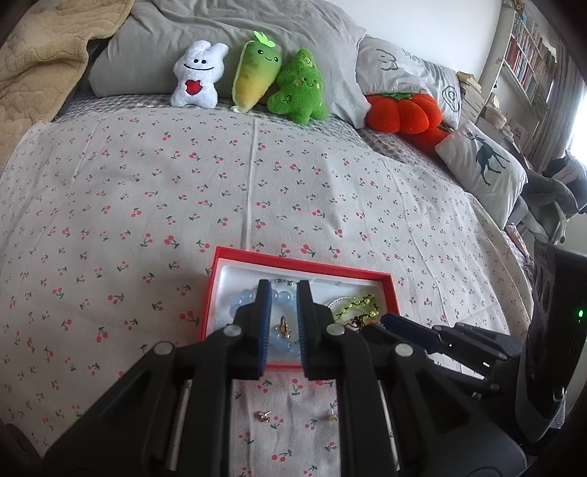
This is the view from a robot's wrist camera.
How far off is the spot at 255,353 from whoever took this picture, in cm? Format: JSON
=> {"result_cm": 7}
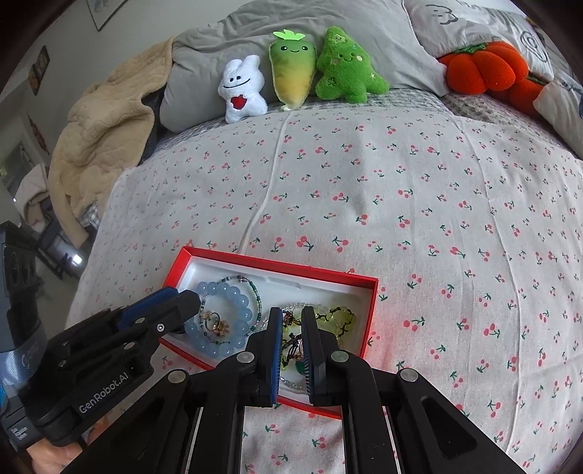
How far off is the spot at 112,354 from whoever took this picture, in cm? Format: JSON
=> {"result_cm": 7}
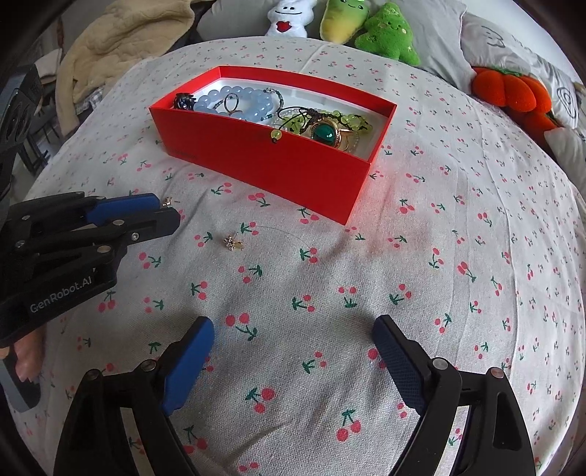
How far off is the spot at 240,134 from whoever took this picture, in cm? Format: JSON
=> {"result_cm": 12}
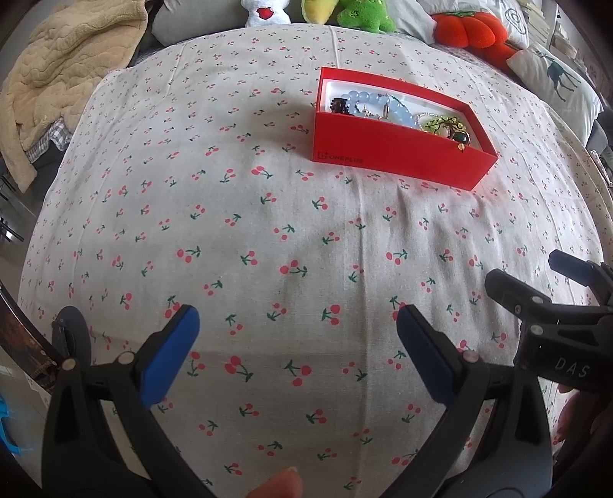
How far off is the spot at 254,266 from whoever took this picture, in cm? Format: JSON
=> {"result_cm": 16}
